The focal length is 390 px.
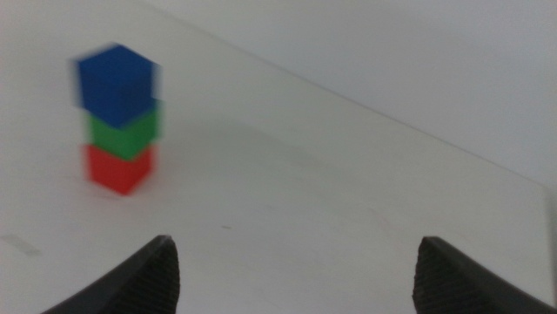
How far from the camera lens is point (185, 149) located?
0.51 metres

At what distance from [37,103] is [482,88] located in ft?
2.01

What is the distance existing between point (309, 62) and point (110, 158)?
15.37 inches

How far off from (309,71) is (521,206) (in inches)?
15.32

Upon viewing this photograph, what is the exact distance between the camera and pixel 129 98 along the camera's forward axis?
360 millimetres

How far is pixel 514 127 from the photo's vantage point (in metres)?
0.59

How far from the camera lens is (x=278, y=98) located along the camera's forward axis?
0.64 m

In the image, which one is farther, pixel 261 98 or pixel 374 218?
pixel 261 98

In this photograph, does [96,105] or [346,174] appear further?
[346,174]

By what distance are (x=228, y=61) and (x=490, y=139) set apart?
0.44m

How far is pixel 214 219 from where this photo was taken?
44.0 cm

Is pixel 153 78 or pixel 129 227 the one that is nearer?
pixel 153 78

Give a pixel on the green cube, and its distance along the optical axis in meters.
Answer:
(124, 134), 0.381 meters

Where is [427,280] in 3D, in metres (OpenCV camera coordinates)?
(0.041, 0.034, 0.110)

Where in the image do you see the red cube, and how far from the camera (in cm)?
(120, 167), 40.9 cm

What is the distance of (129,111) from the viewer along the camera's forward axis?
1.208 ft

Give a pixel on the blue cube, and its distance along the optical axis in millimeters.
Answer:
(117, 80), 344 millimeters

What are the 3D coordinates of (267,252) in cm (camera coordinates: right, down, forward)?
(-1.2, 10.4, 42.4)

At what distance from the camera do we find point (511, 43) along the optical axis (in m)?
0.53

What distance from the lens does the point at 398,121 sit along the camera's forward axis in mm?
666
